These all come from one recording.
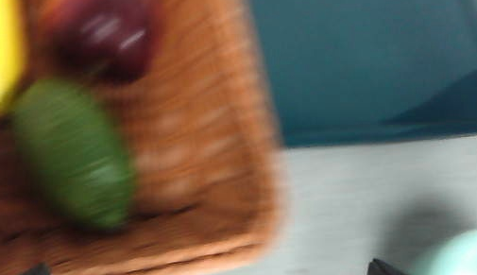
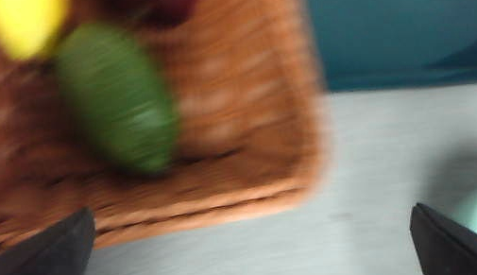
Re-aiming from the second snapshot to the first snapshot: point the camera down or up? up
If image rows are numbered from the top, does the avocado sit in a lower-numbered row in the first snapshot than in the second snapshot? no
